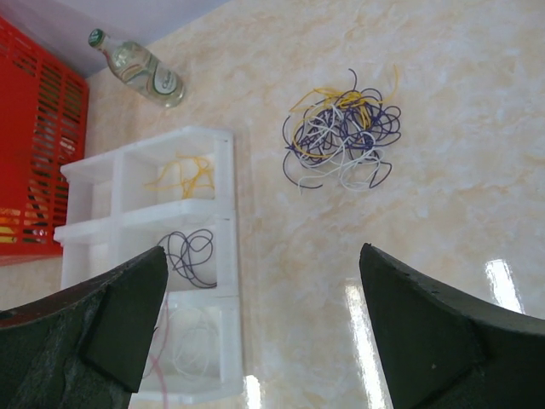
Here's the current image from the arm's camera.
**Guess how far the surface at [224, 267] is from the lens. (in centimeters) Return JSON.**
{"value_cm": 45.1}

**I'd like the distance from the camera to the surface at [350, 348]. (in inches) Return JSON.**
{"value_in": 15.9}

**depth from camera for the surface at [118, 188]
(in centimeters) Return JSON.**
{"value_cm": 51.2}

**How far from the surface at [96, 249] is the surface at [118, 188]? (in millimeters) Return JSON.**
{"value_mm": 172}

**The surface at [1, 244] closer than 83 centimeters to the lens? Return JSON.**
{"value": true}

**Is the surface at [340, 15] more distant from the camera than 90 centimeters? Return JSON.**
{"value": false}

